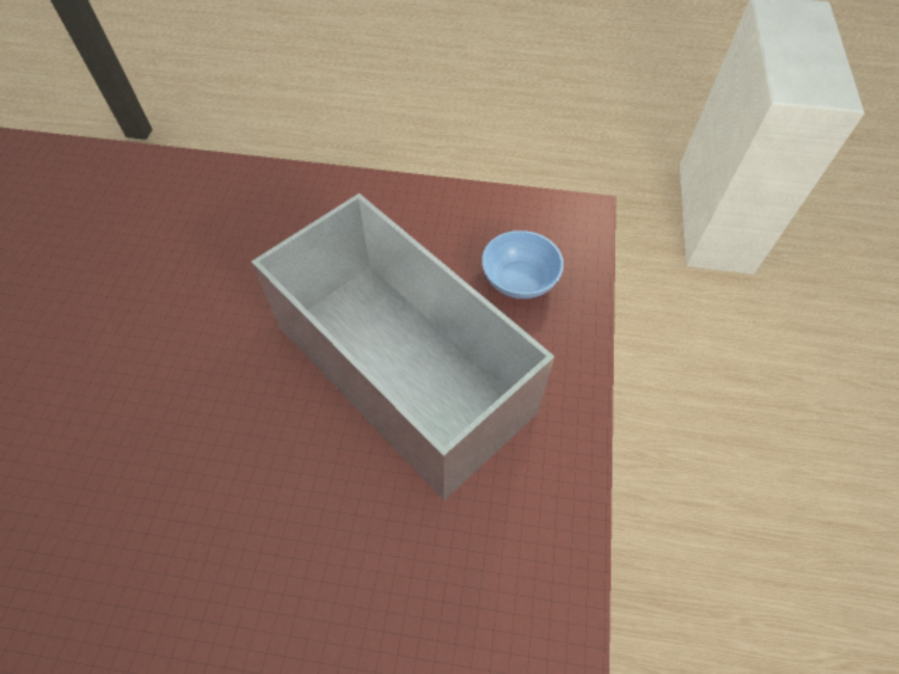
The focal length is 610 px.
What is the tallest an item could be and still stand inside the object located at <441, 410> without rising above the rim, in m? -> 0.131
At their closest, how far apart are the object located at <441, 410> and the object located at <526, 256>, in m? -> 0.079
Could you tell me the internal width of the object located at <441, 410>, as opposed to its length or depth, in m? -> 0.143
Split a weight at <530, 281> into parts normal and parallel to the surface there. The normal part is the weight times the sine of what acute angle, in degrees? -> 89
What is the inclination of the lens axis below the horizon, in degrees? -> 58
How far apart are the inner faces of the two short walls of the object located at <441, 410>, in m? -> 0.303
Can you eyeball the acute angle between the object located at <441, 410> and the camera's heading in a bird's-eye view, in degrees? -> 44
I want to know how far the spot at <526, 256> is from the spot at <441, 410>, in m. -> 0.262
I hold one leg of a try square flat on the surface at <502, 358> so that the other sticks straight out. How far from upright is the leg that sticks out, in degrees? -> 90
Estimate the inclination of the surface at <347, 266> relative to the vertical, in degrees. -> 0
